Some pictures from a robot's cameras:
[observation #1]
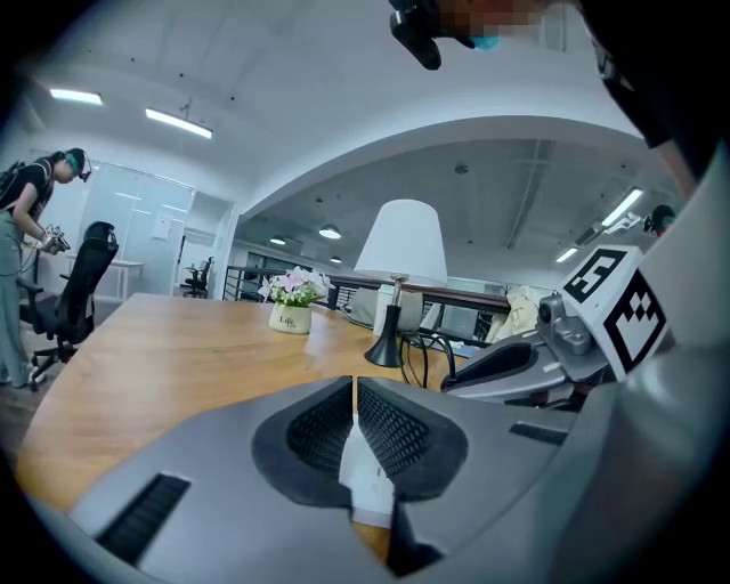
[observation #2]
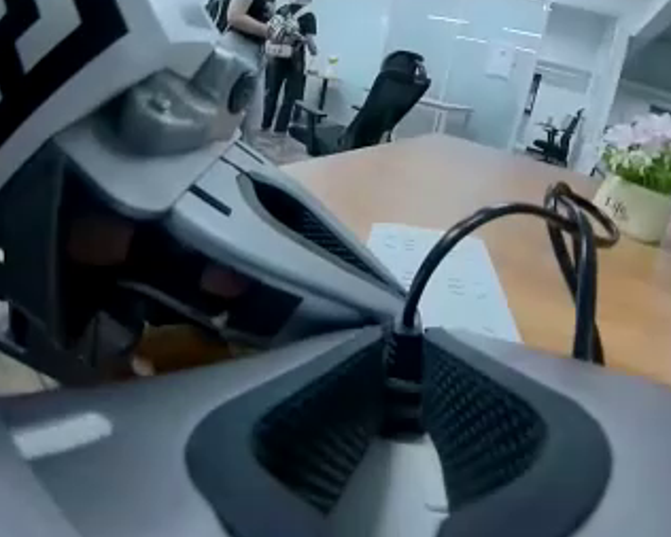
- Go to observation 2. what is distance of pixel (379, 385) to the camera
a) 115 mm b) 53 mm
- a
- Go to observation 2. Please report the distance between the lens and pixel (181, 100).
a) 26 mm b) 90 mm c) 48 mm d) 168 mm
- b
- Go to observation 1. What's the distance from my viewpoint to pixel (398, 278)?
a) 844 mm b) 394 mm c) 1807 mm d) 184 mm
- b
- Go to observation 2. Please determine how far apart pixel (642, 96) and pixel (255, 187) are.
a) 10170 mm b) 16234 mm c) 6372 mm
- c
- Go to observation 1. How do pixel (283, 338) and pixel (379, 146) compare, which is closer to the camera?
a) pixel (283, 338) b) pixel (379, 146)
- a
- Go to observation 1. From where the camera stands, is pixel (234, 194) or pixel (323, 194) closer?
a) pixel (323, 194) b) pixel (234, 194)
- b
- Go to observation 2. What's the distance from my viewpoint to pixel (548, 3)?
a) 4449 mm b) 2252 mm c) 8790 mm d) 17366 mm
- b
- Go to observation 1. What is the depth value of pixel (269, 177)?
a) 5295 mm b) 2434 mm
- b
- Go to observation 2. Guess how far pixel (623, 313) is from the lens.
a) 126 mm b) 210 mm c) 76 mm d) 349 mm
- b
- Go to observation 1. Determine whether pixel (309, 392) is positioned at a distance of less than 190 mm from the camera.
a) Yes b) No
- a
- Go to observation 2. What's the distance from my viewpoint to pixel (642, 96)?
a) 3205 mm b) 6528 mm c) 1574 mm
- a
